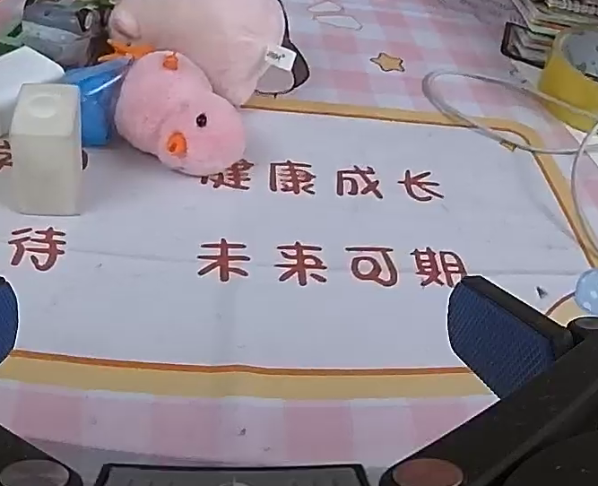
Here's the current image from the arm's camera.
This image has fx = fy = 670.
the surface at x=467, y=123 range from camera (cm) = 44
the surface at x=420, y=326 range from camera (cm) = 31
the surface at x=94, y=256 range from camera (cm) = 30
